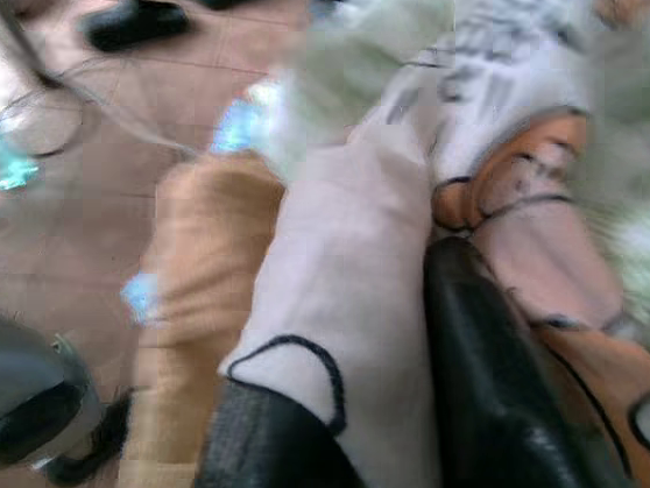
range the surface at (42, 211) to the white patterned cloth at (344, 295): 101.7 centimeters
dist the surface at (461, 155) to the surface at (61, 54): 121.4 centimeters
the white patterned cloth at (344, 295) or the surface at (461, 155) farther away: the surface at (461, 155)
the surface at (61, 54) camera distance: 105.7 centimeters
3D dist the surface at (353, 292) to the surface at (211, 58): 112.5 centimeters
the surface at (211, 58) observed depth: 106.9 centimeters
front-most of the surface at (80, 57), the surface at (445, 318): the surface at (445, 318)
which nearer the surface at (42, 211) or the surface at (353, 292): the surface at (353, 292)
